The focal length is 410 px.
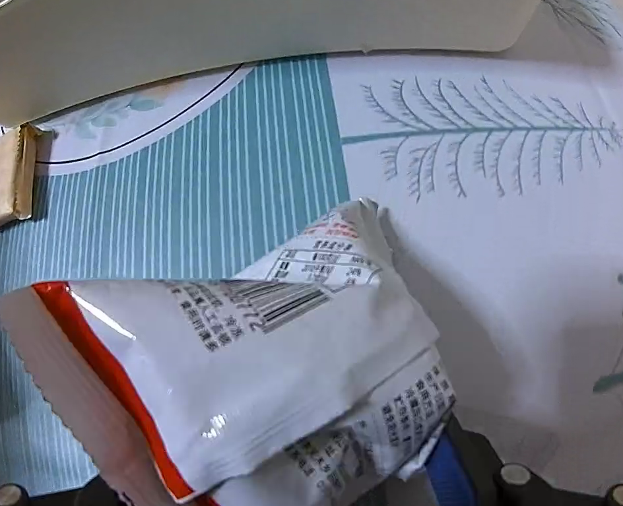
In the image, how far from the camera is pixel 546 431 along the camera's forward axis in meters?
0.118

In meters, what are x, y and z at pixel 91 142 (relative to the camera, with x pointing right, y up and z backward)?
(-0.112, 0.059, -0.180)

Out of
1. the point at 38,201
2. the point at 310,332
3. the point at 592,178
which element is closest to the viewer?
the point at 310,332

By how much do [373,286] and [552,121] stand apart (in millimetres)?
140

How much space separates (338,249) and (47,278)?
0.143m

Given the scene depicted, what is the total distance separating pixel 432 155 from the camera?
15.9cm

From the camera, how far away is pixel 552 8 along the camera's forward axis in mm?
184

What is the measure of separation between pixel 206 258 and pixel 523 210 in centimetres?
12.7

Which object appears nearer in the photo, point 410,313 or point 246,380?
point 246,380

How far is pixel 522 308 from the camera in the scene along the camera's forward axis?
13.4 centimetres

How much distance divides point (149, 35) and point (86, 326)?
5.92 inches

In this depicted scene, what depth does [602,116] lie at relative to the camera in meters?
0.159

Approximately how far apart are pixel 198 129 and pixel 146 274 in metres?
0.069

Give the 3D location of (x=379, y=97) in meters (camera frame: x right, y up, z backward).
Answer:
(0.030, 0.070, -0.170)

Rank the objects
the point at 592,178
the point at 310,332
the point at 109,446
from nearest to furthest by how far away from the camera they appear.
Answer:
the point at 109,446 < the point at 310,332 < the point at 592,178

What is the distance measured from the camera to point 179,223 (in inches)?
6.32

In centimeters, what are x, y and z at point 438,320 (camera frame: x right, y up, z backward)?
(4.5, -2.4, -13.8)

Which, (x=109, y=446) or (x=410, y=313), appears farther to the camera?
(x=410, y=313)

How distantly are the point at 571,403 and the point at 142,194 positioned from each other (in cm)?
19.5

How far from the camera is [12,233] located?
170mm

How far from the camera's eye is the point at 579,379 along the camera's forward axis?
0.122 metres

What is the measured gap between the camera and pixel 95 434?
5.8cm

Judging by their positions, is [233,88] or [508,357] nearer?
[508,357]
